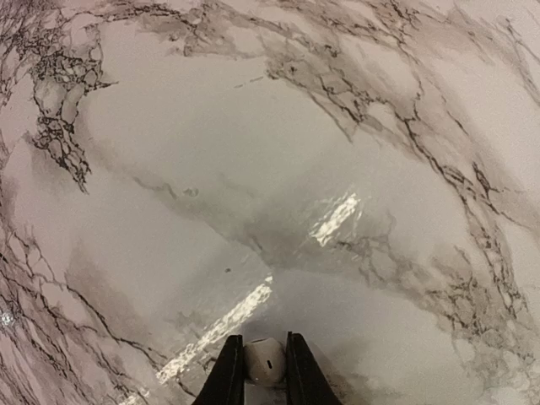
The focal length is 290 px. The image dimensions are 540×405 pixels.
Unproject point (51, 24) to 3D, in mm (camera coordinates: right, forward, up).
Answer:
(-164, 156, 137)

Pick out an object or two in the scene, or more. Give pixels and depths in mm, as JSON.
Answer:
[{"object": "gripped earbud", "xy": [264, 360], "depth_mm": 88}]

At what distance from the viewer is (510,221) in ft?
0.311

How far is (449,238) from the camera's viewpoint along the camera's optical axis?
9.8cm

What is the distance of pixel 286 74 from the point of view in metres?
0.119

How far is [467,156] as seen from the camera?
103 millimetres

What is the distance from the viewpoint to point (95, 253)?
0.113 meters

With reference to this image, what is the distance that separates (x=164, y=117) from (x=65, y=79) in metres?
0.085

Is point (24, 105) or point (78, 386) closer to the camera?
point (78, 386)

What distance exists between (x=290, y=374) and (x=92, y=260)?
0.310ft

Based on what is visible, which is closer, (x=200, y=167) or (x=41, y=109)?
(x=200, y=167)

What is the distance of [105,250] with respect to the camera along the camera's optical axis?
113 millimetres

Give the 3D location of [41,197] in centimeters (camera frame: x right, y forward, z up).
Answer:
(-11.6, 12.3, 0.1)

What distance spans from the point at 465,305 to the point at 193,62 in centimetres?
16.0

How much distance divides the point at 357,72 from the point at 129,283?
0.133 m

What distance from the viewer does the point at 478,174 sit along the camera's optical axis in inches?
3.96

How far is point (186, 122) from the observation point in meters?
0.119
